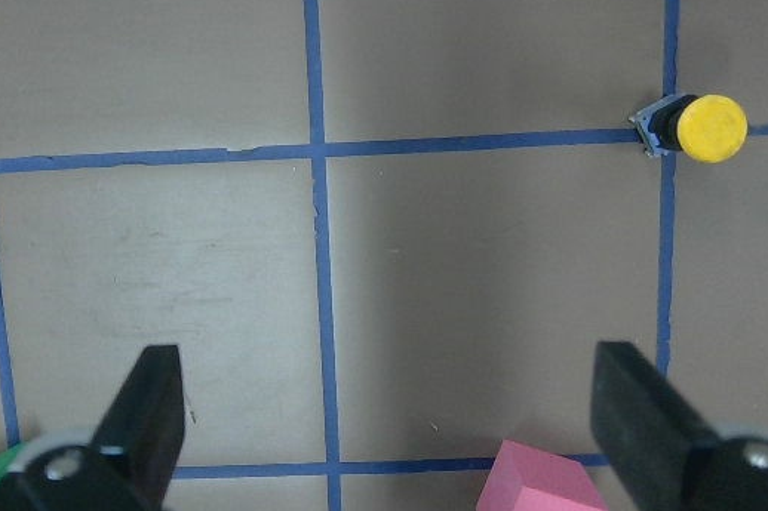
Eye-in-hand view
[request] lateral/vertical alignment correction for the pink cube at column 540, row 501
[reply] Right by 0.116 meters / down by 0.221 meters.
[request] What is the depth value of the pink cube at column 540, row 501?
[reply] 0.451 meters.
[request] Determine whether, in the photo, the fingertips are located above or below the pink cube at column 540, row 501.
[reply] Above.
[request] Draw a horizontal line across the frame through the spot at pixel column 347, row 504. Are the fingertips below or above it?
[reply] Above.
